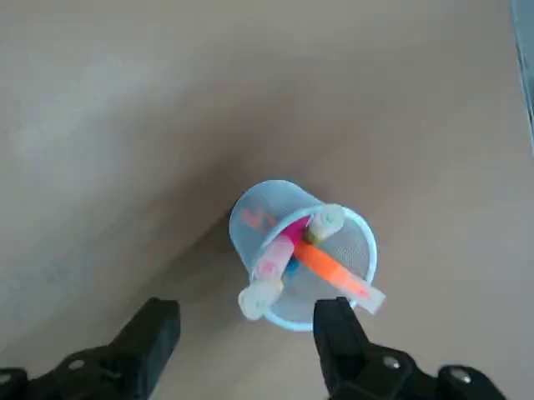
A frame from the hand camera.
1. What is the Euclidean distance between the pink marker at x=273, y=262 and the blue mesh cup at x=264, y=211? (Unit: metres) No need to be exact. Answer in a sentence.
My estimate is 0.06 metres.
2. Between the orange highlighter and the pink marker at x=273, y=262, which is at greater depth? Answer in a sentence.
The orange highlighter is farther.
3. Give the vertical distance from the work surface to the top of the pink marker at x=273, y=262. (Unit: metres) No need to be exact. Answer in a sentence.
Its top is 0.11 metres up.
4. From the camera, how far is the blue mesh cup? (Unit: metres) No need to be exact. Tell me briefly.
Somewhere near 0.24 metres.
